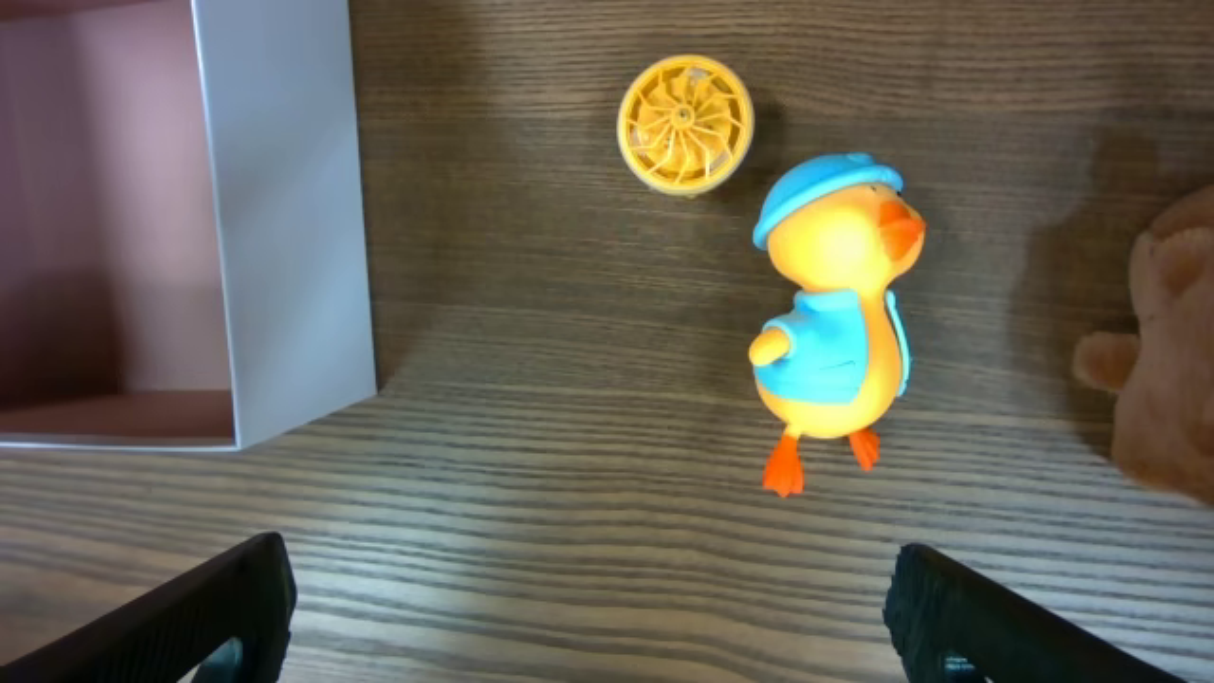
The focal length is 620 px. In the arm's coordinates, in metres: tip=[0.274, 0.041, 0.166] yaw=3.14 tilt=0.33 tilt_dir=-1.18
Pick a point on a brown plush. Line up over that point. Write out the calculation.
Brown plush: pixel (1152, 367)
Spot straight below the gripper: (657, 370)
Error right in the picture: about 0.174 m
Error up in the picture: about 0.012 m
Picture right, in the arm's axes = (cos(yaw), sin(yaw)) = (cos(3.14), sin(3.14)) = (-1.000, 0.002)
Picture up, in the arm's axes = (-sin(yaw), cos(yaw)) = (-0.002, -1.000)
Move = error right * picture right + error up * picture up = 0.174 * (-1.000, 0.002) + 0.012 * (-0.002, -1.000) = (-0.174, -0.012) m
Target = tip + move = (0.274, 0.041) + (-0.174, -0.012) = (0.100, 0.029) m
Distance to move = sqrt((-0.174)^2 + (-0.012)^2) = 0.174 m
Lined up to begin with (within 0.02 m)? 0.174 >= 0.02, so no
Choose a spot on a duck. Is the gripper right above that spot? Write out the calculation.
Duck: pixel (841, 234)
Spot straight below the gripper: (657, 370)
Error right in the picture: about 0.064 m
Error up in the picture: about 0.057 m
Picture right, in the arm's axes = (cos(yaw), sin(yaw)) = (cos(3.14), sin(3.14)) = (-1.000, 0.002)
Picture up, in the arm's axes = (-sin(yaw), cos(yaw)) = (-0.002, -1.000)
Move = error right * picture right + error up * picture up = 0.064 * (-1.000, 0.002) + 0.057 * (-0.002, -1.000) = (-0.064, -0.057) m
Target = tip + move = (0.274, 0.041) + (-0.064, -0.057) = (0.210, -0.016) m
Distance to move = sqrt((-0.064)^2 + (-0.057)^2) = 0.086 m
Lined up (within 0.02 m)? 0.086 >= 0.02, so no
